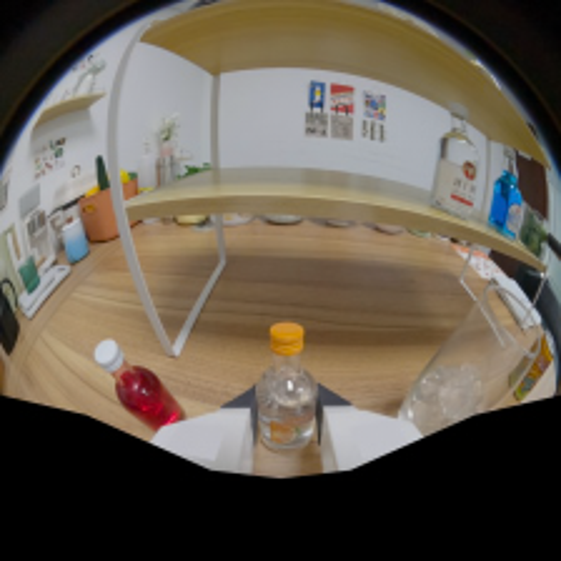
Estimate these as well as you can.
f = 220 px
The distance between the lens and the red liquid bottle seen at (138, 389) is 10.2 cm.
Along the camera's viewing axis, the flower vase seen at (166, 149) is 101.3 cm out.
